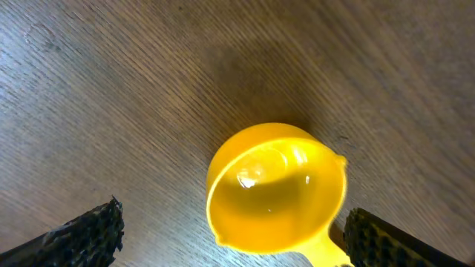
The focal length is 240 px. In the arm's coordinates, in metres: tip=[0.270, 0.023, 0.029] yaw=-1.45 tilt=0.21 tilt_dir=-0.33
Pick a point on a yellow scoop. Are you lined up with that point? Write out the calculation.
Yellow scoop: pixel (276, 179)
Going straight down, the gripper lands at: (229, 176)
Error right in the picture: about 0.026 m
Error up in the picture: about -0.002 m
Picture right, in the arm's axes = (cos(yaw), sin(yaw)) = (cos(-1.45), sin(-1.45)) = (0.121, -0.993)
Picture up, in the arm's axes = (-sin(yaw), cos(yaw)) = (0.993, 0.121)
Move = error right * picture right + error up * picture up = 0.026 * (0.121, -0.993) + (-0.002) * (0.993, 0.121) = (0.001, -0.026) m
New position = tip + move = (0.270, 0.023) + (0.001, -0.026) = (0.271, -0.003) m
Distance to move = sqrt(0.001^2 + (-0.026)^2) = 0.026 m
Lined up (within 0.02 m)? 0.026 >= 0.02, so no
